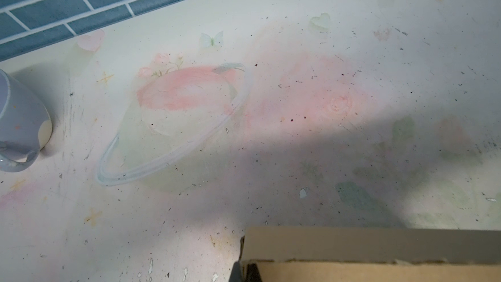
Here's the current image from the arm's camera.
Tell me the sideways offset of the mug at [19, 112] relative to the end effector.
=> left 28.6 centimeters
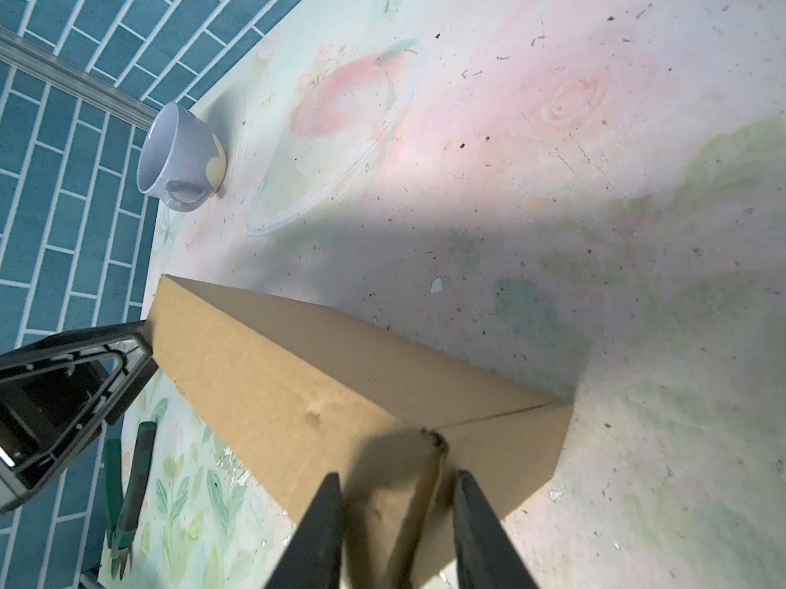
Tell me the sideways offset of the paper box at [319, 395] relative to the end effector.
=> left 2.1 centimeters
